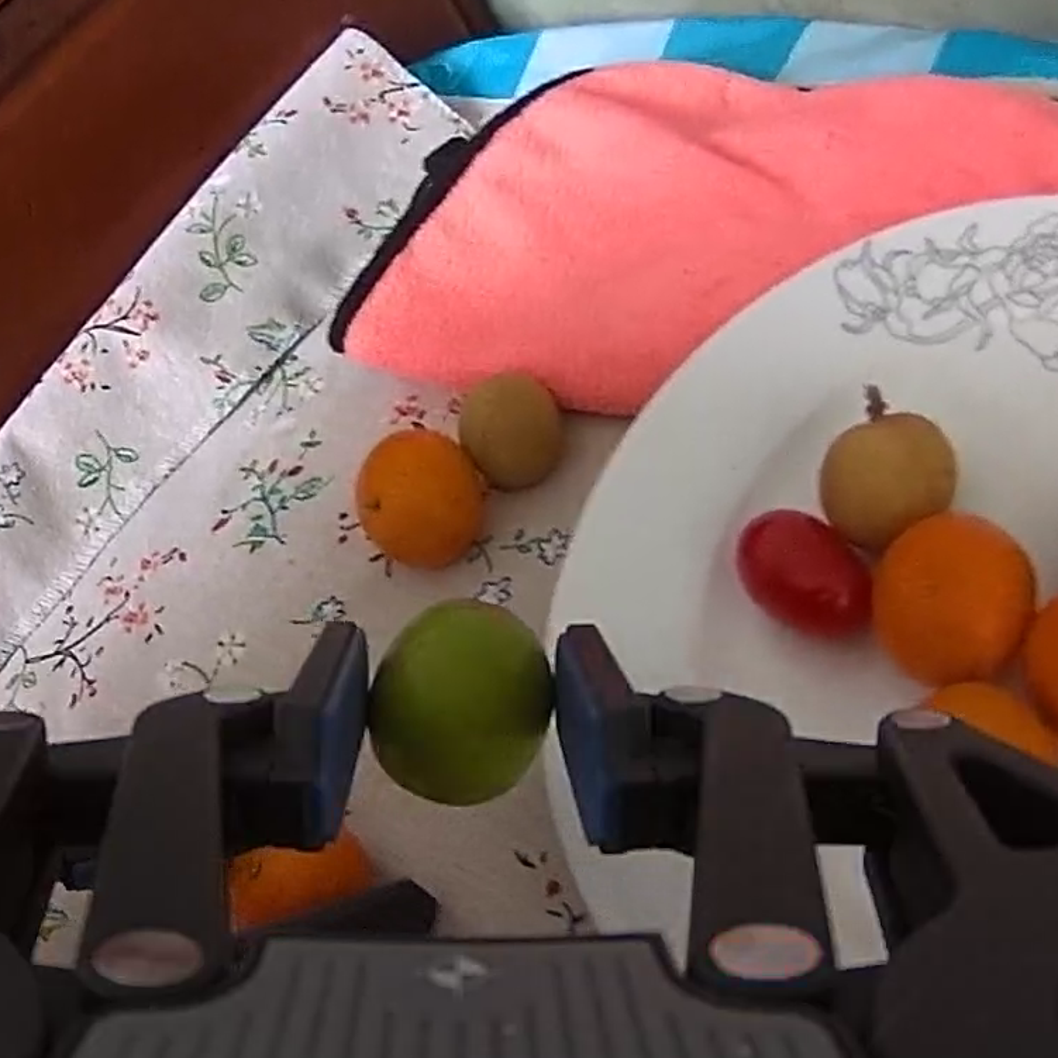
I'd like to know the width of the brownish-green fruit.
26 mm.
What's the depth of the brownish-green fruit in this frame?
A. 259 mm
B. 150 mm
A
